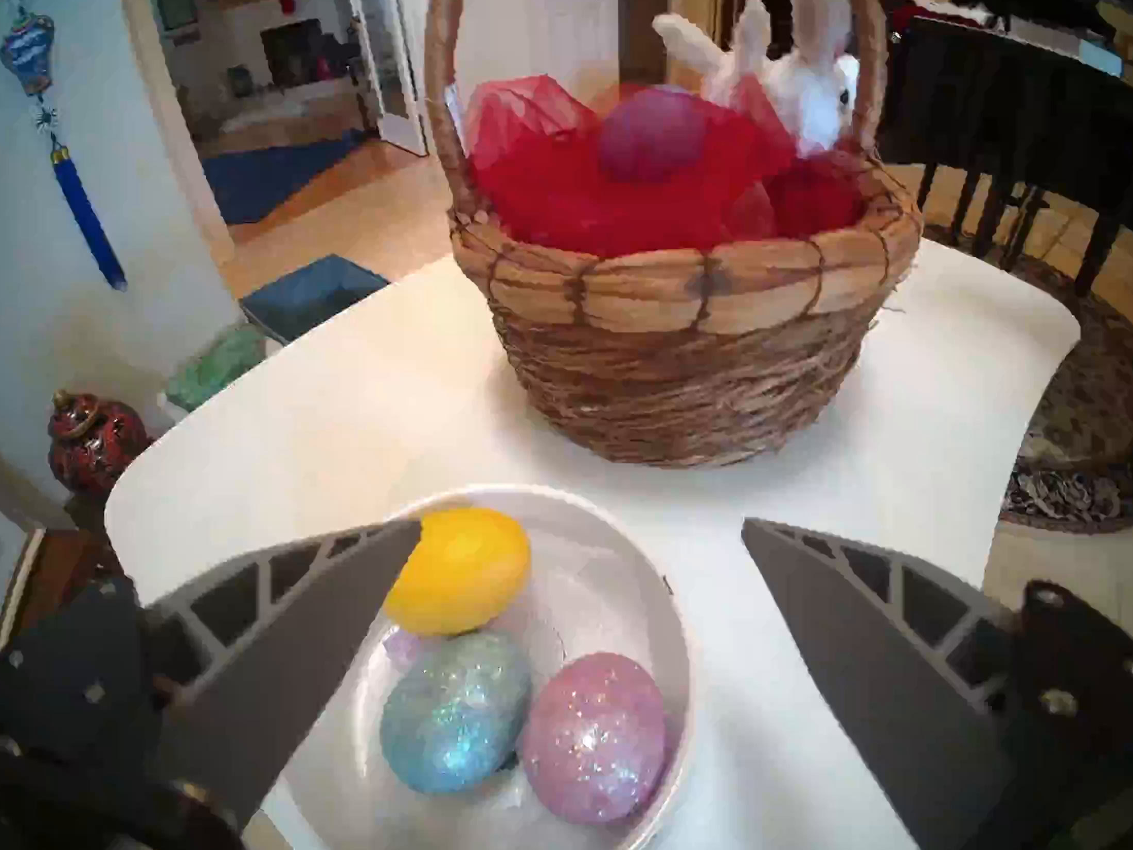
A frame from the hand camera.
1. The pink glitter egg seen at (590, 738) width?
1.6 in
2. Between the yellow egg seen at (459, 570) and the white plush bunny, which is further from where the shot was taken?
the white plush bunny
